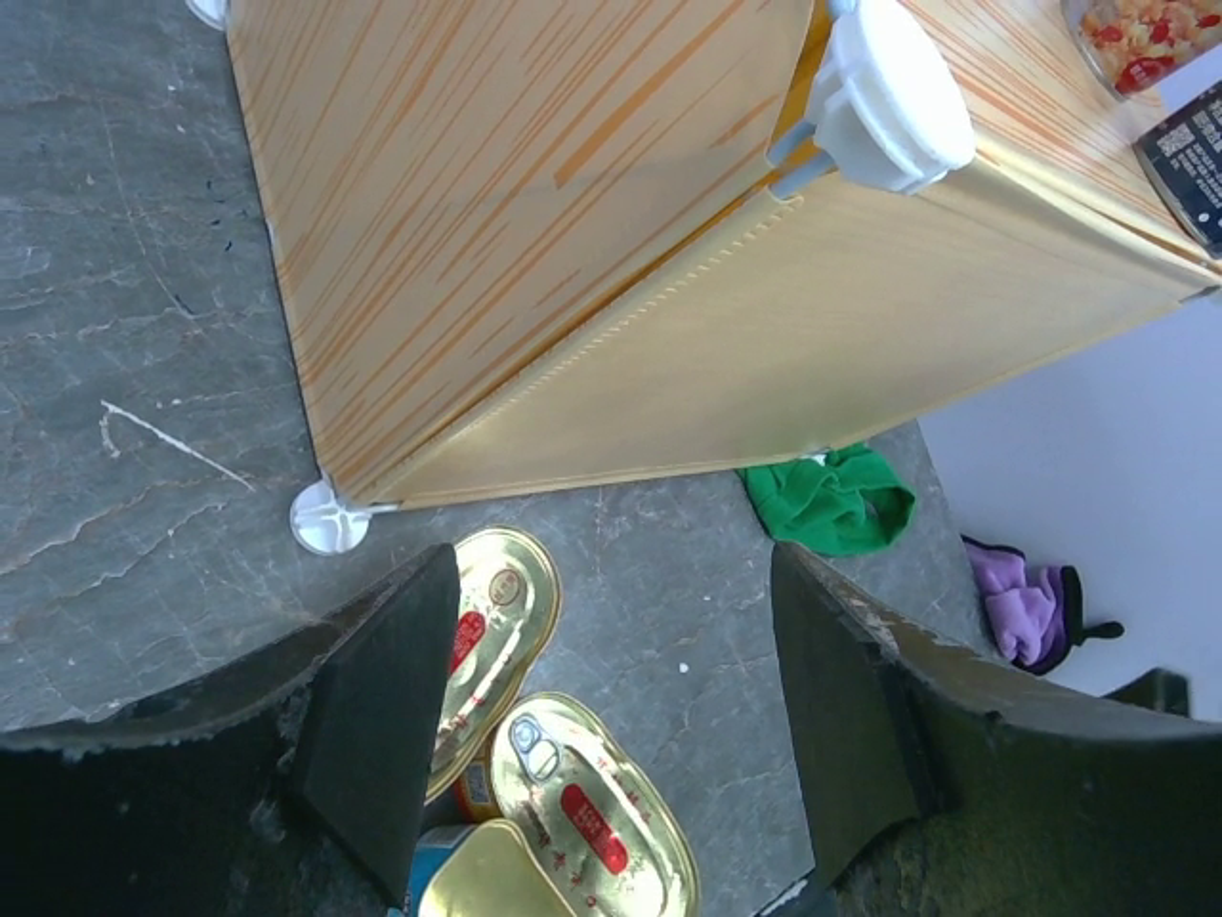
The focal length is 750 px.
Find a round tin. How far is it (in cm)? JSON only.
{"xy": [548, 772], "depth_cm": 34.2}
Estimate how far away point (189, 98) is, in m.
0.384
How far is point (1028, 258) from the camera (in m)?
0.257
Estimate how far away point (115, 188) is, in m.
0.344
